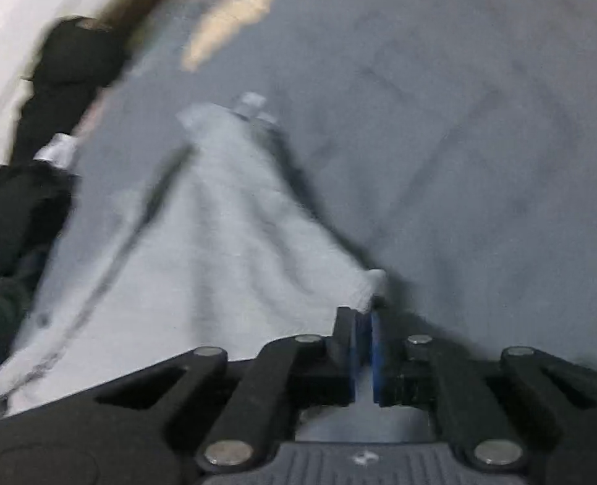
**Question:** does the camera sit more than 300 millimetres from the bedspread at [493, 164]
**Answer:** No

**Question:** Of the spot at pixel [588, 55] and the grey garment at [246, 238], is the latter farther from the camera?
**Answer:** Yes

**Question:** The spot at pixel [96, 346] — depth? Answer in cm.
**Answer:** 31.9 centimetres, roughly.

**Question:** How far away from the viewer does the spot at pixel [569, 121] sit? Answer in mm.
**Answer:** About 147 millimetres from the camera.

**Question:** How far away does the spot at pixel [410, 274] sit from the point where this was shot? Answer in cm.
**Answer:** Close to 17.1 centimetres.

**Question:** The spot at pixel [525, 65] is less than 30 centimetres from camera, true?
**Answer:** Yes

